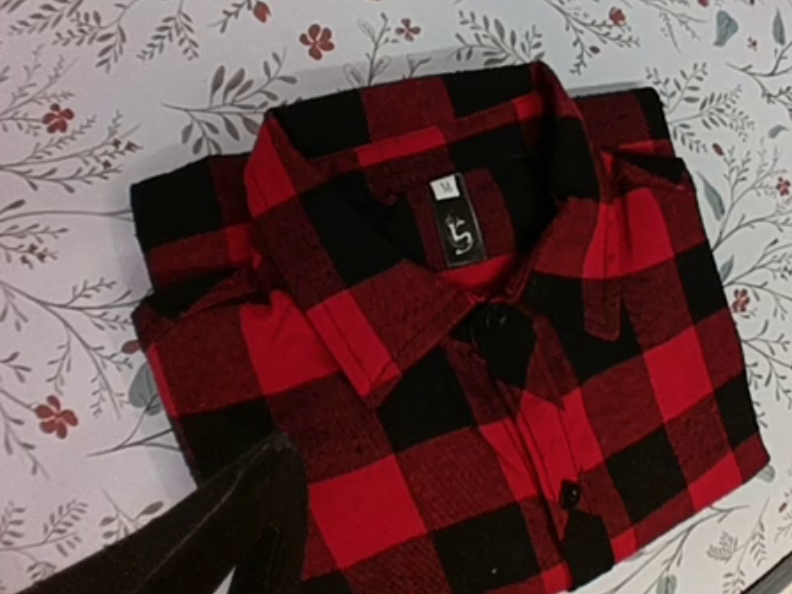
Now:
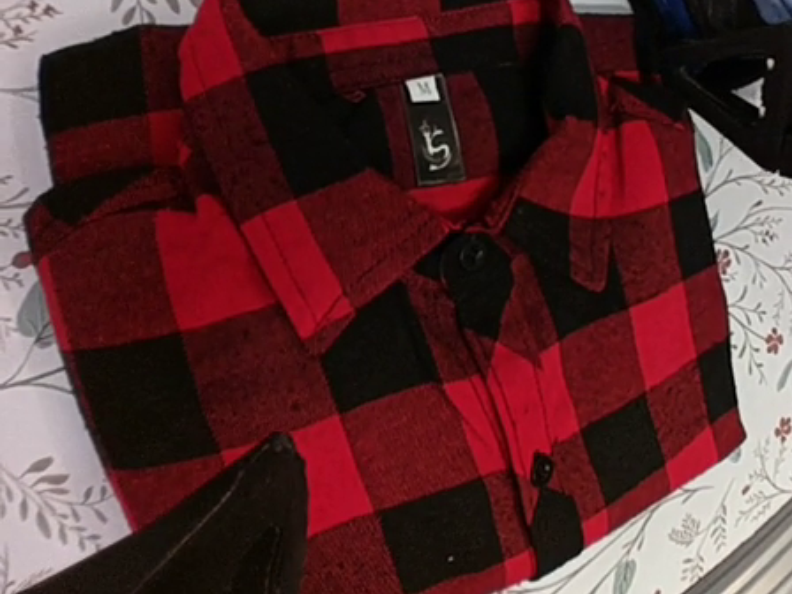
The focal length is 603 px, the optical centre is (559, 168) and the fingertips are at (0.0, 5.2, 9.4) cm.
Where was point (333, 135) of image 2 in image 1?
[372, 235]
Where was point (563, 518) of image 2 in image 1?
[592, 536]
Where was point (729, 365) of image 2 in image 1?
[747, 394]
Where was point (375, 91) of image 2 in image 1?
[405, 193]
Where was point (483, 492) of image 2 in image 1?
[519, 514]
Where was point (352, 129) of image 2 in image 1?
[388, 229]
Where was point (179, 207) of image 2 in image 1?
[257, 301]
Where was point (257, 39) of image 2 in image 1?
[304, 165]
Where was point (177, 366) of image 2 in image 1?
[264, 423]
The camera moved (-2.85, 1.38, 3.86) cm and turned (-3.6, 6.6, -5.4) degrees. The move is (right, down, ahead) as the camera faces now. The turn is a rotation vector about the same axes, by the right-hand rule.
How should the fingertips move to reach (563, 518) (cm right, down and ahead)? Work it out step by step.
Match in image 1: (592, 536)
Lens distortion: significant, but it mostly cancels in the depth
Without the rotation = (592, 536) rotated by (3.6, -6.6, 5.4) degrees = (491, 485)
Disparity in x = 491 - 563 = -72 px
Pixels from centre = 491 - 559 = -68 px
Depth = (focal length × move right - pixels from centre × move ahead) / disparity = (603 × (-2.85) - (-68) × 3.86) / (-72) = (-1718.55 - (-262.48)) / (-72) = -1456.07 / (-72) = 20.2 cm
Right of the camera ≈ 0.1 cm
Down from the camera ≈ 13.2 cm
From the fingertips = (right, down, depth) - fingertips = (0.1, 13.2, 20.2) - (0.0, 5.2, 9.4) = (0.1, 8.0, 10.8) cm
Between the fingers? no
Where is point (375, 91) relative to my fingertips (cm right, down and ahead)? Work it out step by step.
Match in image 1: (405, 193)
Lens distortion: small
Without the rotation = (405, 193) rotated by (3.6, -6.6, 5.4) degrees = (329, 137)
Disparity in x = 329 - 375 = -46 px
Pixels from centre = 329 - 559 = -230 px
Depth = (focal length × move right - pixels from centre × move ahead) / disparity = (603 × (-2.85) - (-230) × 3.86) / (-46) = (-1718.55 - (-887.8)) / (-46) = -830.75 / (-46) = 18.1 cm
Right of the camera ≈ -5.7 cm
Down from the camera ≈ -2.4 cm
From the fingertips = (right, down, depth) - fingertips = (-5.7, -2.4, 18.1) - (0.0, 5.2, 9.4) = (-5.7, -7.6, 8.7) cm
Between the fingers? no
